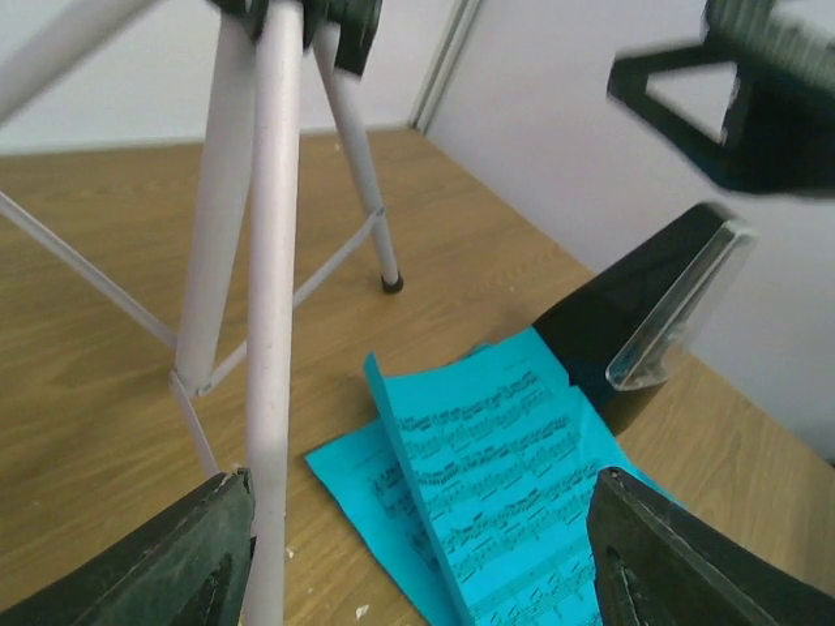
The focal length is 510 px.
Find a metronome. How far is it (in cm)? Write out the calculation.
Pixel: (621, 331)
Opposite edges: (571, 381), (750, 228)
Size in the image = √((750 − 571)² + (381 − 228)²) = 235 px
True size ≈ 16.6 cm
Distance from the camera = focal length × true size ÷ size in the image = 510 × 16.6 ÷ 235 = 36.0 cm
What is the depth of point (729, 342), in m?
0.63
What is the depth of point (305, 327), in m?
0.40
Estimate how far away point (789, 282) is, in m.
0.57
